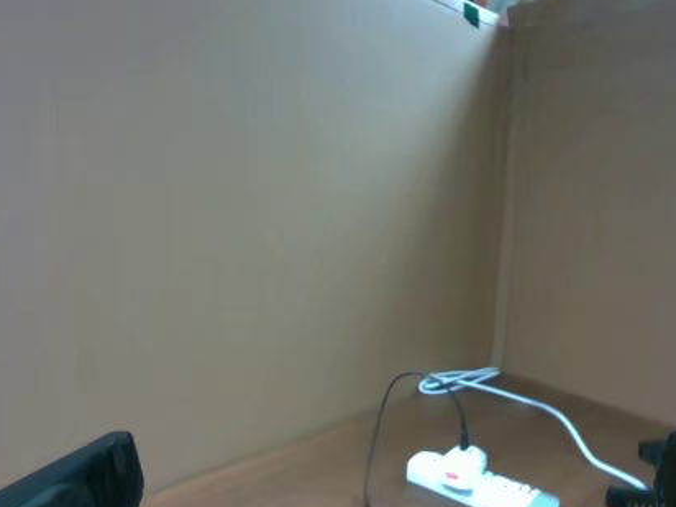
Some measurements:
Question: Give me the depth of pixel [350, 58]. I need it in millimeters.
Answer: Close to 824 mm.

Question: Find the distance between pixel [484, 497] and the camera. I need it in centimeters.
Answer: 64.7 cm, roughly.

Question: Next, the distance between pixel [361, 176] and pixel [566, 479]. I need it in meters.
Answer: Best guess: 0.552 m.

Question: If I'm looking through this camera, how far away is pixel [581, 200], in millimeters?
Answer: Roughly 961 mm.

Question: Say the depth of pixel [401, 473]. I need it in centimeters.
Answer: 74.1 cm or so.

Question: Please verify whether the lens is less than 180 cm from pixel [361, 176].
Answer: yep

